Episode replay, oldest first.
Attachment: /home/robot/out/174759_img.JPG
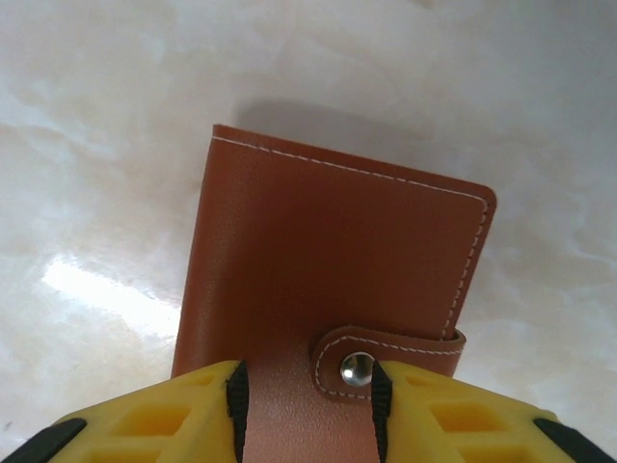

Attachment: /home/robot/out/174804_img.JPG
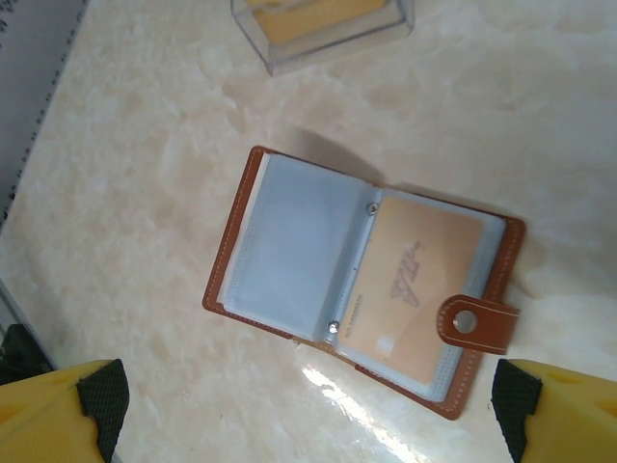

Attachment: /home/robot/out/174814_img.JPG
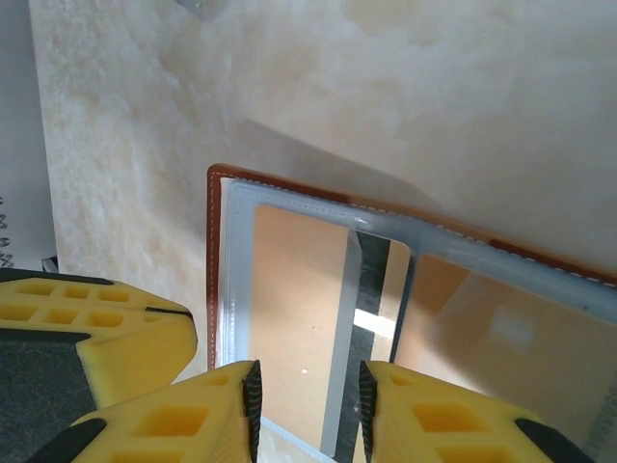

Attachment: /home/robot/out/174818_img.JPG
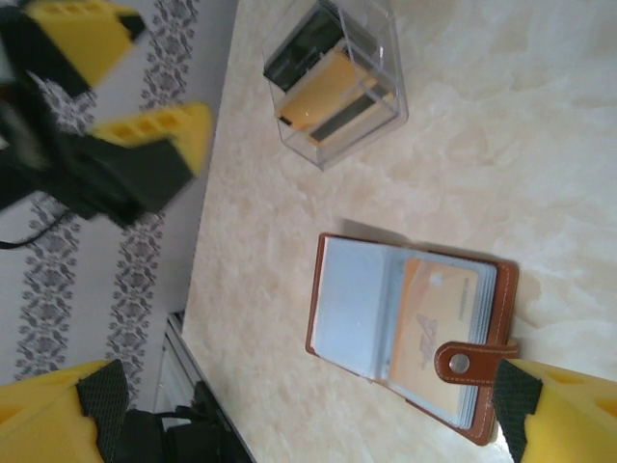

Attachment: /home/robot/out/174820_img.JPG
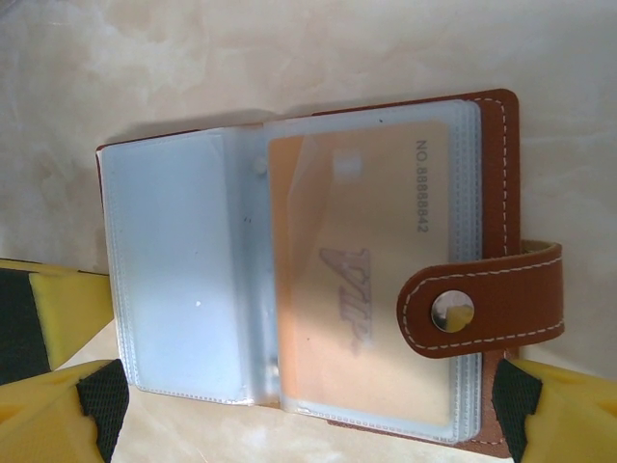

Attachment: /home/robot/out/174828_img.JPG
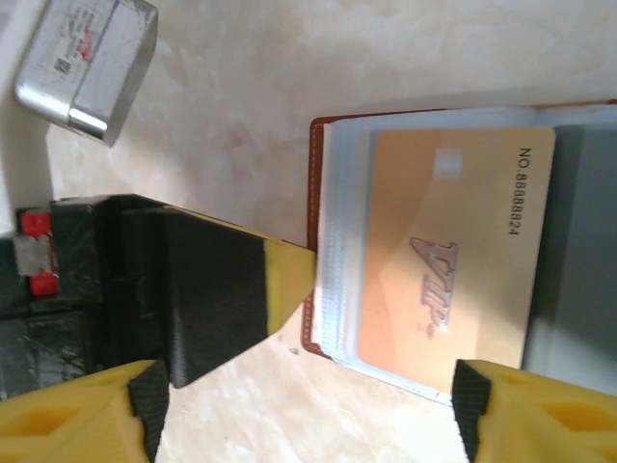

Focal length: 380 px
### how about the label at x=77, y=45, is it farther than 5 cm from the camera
yes

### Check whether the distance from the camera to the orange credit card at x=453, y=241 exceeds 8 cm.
yes

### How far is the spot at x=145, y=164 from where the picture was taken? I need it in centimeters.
24.2

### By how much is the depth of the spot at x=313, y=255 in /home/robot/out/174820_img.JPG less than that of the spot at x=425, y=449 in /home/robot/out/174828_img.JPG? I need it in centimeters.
3.6

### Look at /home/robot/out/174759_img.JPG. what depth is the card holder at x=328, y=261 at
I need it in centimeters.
9.4

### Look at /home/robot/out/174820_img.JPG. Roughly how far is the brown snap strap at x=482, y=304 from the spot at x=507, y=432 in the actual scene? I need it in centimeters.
3.1

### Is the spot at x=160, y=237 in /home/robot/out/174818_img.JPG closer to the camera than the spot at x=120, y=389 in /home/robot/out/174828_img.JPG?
no

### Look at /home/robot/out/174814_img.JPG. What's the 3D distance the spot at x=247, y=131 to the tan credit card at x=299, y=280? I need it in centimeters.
7.0

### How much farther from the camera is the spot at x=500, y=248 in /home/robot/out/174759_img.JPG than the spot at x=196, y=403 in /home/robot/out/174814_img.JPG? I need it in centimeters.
4.7

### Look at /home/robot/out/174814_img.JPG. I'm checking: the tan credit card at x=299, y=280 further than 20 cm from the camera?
no

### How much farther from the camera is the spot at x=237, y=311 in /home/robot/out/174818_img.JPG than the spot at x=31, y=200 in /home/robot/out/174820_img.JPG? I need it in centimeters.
29.9

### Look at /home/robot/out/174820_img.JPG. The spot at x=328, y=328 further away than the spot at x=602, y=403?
yes

